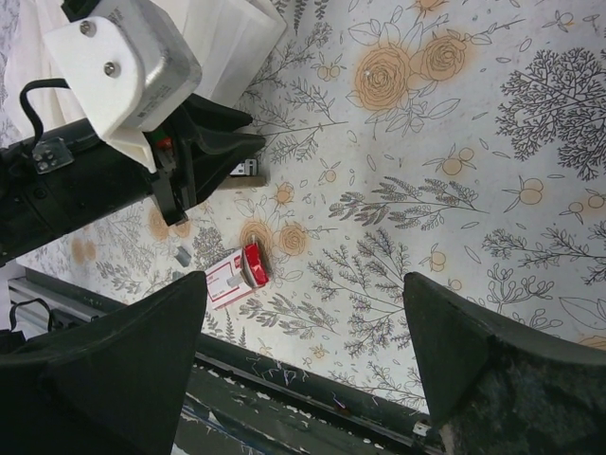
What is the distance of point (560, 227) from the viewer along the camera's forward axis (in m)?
0.204

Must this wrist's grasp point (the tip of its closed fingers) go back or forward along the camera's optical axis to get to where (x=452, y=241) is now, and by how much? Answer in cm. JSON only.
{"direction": "forward", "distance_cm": 8.9}

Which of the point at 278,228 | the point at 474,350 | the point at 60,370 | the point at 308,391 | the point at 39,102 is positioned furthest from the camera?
the point at 39,102

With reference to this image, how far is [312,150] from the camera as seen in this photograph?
289mm

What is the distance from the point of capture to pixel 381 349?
0.910 ft

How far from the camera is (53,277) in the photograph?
623mm

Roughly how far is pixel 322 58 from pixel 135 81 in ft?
0.560

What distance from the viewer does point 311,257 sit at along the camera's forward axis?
0.303 m

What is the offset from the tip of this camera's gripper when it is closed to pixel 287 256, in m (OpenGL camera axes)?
(-0.016, -0.002, -0.168)

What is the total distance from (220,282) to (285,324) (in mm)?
73

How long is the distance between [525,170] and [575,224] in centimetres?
3.9

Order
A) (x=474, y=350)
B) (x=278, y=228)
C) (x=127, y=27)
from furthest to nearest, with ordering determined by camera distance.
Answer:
(x=278, y=228), (x=127, y=27), (x=474, y=350)

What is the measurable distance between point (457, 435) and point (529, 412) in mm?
37

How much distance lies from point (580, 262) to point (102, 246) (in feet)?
1.701

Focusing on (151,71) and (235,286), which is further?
(235,286)

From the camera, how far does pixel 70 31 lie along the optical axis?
142mm

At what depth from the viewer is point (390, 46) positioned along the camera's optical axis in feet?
0.802

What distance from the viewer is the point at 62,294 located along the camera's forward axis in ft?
1.993

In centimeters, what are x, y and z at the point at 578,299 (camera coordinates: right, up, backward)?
(15.1, -3.7, -20.3)

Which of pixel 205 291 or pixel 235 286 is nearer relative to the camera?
pixel 205 291

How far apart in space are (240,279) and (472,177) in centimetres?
20.2

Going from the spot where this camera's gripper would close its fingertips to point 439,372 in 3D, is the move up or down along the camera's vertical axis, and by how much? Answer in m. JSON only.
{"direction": "down", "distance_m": 0.022}

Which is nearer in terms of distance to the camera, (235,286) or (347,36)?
(347,36)

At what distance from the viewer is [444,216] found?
239 mm

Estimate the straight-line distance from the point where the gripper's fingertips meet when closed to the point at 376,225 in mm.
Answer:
130

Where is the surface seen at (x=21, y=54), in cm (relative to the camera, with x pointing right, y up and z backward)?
(-36.7, 22.8, -47.2)

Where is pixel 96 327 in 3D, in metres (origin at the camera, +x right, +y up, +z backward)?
(-0.050, -0.023, -0.087)
